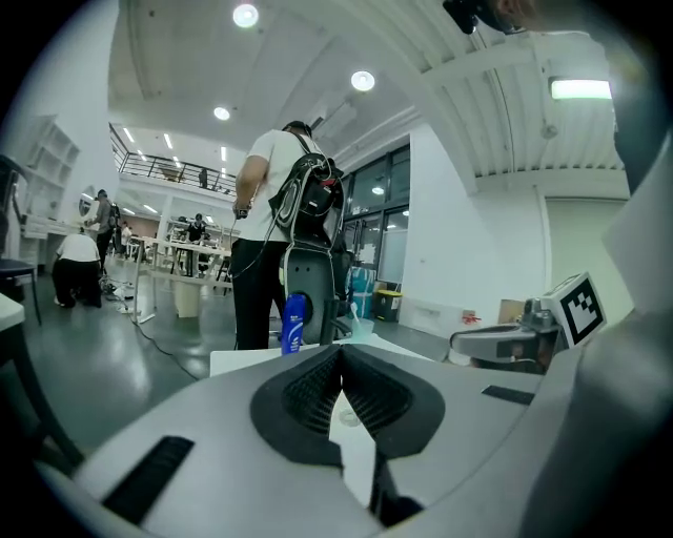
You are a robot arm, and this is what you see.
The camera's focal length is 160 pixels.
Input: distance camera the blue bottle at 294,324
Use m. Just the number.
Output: 0.37
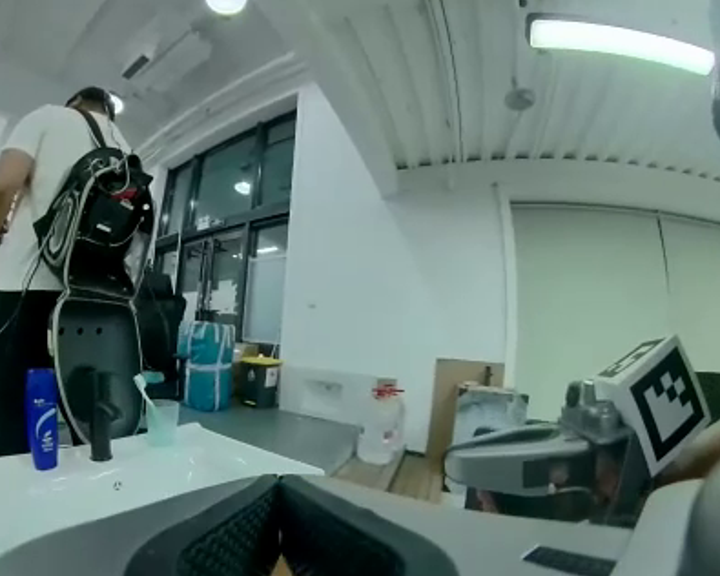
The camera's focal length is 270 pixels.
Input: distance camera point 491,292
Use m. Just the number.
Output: 2.66
